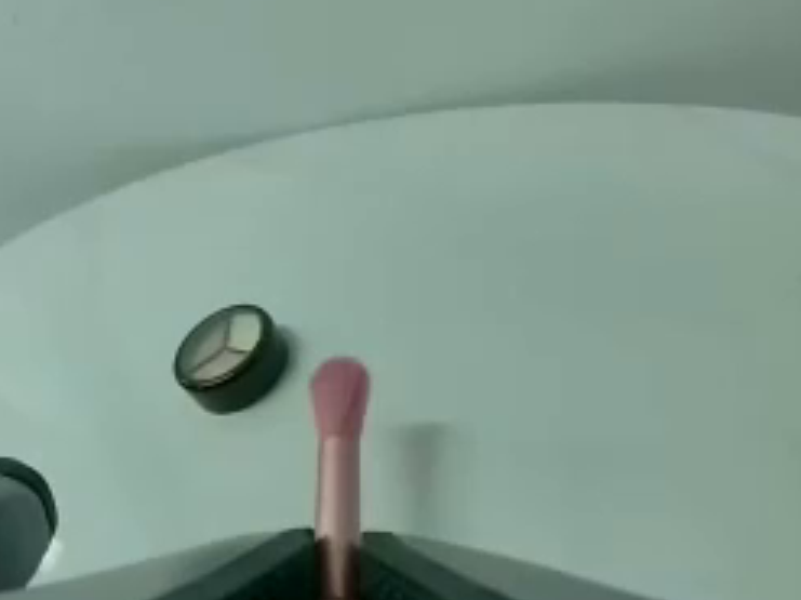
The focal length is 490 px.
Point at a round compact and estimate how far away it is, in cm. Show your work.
Position in the image: (235, 355)
Endpoints: (192, 397), (270, 319)
Span in pixels = sqrt((270 - 192)**2 + (397 - 319)**2) = 110 px
Real span ~ 4.5 cm
Depth = focal length * real span / span in pixels = 490 * 4.5 / 110 = 20.0 cm
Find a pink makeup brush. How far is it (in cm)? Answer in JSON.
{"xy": [342, 384], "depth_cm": 13.5}
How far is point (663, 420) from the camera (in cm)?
13.1
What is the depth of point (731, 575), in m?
0.093
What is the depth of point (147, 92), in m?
0.448
